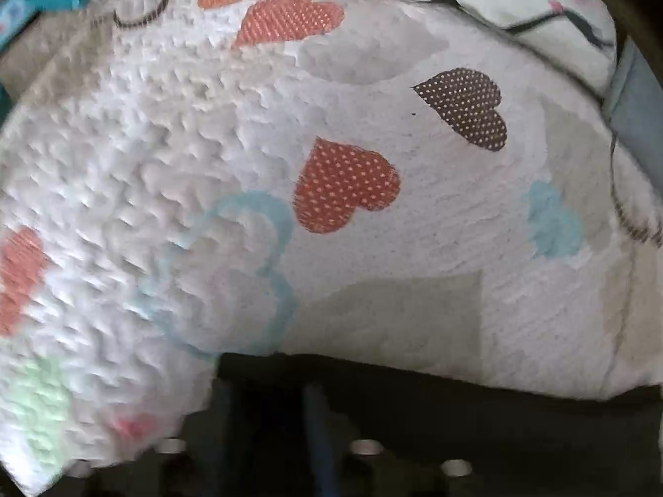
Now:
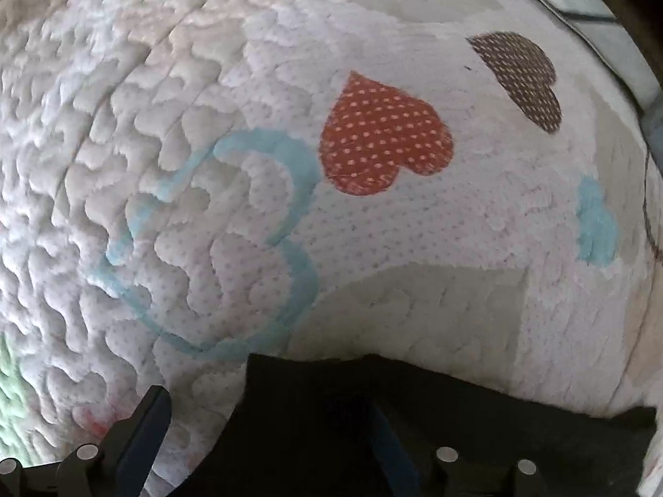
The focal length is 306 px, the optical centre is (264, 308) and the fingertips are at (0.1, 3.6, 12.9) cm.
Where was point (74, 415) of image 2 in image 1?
[106, 415]
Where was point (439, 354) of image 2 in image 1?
[404, 352]
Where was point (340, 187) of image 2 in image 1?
[309, 229]
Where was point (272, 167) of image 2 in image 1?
[259, 218]
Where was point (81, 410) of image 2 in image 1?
[113, 410]
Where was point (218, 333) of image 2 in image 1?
[224, 343]
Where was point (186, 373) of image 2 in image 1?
[200, 374]
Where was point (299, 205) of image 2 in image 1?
[279, 245]
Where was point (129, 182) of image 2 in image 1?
[157, 235]
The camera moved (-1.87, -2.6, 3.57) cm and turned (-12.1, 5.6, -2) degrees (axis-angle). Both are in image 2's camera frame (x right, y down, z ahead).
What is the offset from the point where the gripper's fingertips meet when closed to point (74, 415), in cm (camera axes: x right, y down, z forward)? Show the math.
In image 1: (106, 415)
Lens distortion: noticeable, but triangulation still works here
With the camera's turn undone = (106, 415) rotated by (12.1, -5.6, 2) degrees = (72, 344)
Shift in y = 344 - 415 = -71 px
Pixels from centre = 344 - 308 = 36 px
Depth = (focal length × move down - pixels from centre × move ahead) / shift = (306 × (-2.6) - 36 × 3.57) / (-71) = (-795.6 - 128.52) / (-71) = -924.12 / (-71) = 13.0 cm
Right of the camera ≈ -9.8 cm
Down from the camera ≈ 5.5 cm
From the fingertips = (right, down, depth) - fingertips = (-9.8, 5.5, 13.0) - (0.1, 3.6, 12.9) = (-9.9, 1.9, 0.1) cm
Would closing now pinch that exact spot? no
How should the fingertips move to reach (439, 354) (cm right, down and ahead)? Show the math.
In image 1: (404, 352)
Lens distortion: too large to triangulate
Estimated depth ≈ 11.2 cm
Right of the camera ≈ 7.3 cm
Down from the camera ≈ 1.9 cm
From the fingertips = (right, down, depth) - fingertips = (7.3, 1.9, 11.2) - (0.1, 3.6, 12.9) = (7.2, -1.7, -1.7) cm
Would closing now pinch that exact spot? no
